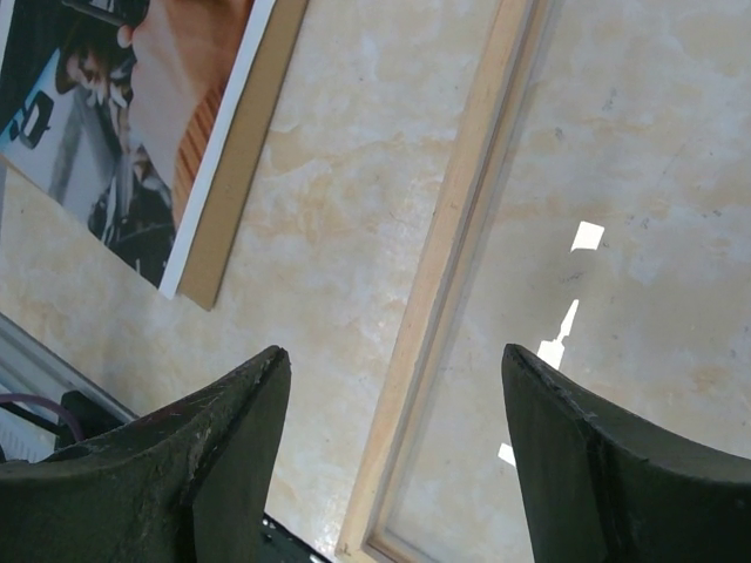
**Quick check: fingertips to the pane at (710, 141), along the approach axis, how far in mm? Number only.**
103

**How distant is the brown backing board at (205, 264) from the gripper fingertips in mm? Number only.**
249

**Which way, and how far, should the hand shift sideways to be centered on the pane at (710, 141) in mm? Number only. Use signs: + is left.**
-132

